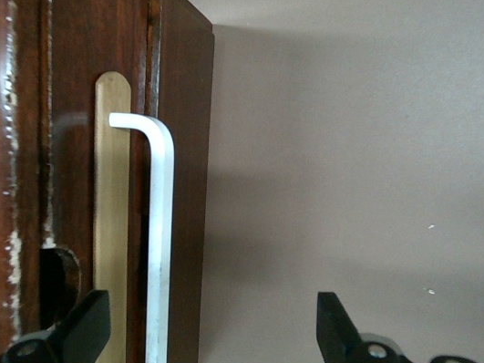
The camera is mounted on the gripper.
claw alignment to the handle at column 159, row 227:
left: 1.1 inches, up: 1.4 inches
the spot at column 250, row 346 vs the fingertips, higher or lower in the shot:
lower
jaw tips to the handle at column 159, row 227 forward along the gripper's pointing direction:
0.7 inches
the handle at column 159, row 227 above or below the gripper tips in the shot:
above
